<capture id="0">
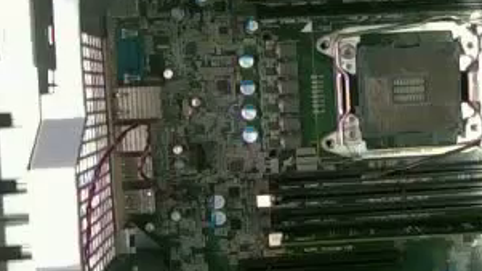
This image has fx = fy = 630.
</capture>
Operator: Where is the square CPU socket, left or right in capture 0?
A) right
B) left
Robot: A
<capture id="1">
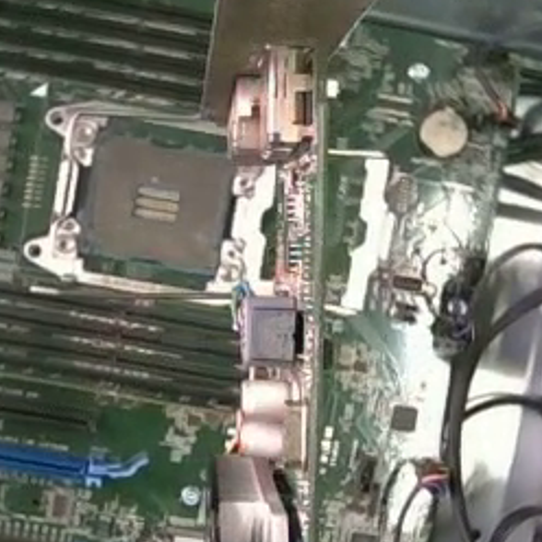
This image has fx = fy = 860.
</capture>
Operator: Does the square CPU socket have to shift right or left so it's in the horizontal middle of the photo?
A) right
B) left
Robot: A
